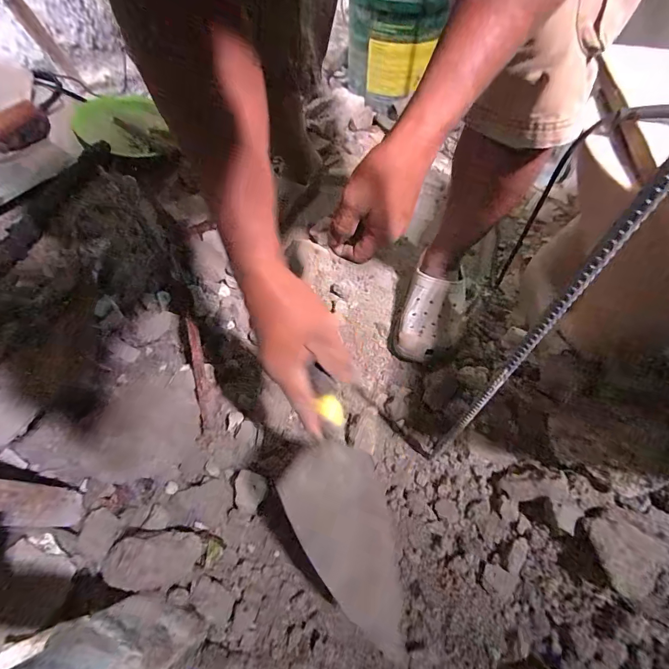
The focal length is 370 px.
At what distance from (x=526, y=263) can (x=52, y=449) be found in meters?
0.886

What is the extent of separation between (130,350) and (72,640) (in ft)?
1.374

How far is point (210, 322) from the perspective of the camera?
632 mm

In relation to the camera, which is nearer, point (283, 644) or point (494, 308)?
point (283, 644)

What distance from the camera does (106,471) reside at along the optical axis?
41.1 centimetres

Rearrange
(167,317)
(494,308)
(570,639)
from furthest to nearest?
1. (494,308)
2. (167,317)
3. (570,639)

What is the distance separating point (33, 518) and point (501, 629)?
53.0cm

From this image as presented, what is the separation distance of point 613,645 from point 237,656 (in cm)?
38.9

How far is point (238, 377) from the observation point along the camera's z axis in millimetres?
579

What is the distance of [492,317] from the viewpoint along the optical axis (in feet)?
2.340

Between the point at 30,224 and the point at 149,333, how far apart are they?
0.747 feet

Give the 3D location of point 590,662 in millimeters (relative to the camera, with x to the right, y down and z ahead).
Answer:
(265, 339, 383)

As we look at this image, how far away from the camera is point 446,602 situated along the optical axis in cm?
44.9

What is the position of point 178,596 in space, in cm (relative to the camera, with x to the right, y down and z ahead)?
(-15.9, 26.8, 38.0)

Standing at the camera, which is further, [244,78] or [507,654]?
[507,654]

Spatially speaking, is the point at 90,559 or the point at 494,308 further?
the point at 494,308

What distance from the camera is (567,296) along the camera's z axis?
246 mm

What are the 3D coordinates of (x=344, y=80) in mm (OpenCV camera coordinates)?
(31, -794, 1160)

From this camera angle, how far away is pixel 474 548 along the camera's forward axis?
459 mm

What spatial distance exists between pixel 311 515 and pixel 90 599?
0.892 ft

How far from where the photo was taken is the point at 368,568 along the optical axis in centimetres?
33.9

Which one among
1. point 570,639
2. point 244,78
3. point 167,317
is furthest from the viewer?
point 167,317

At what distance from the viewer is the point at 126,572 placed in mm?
370
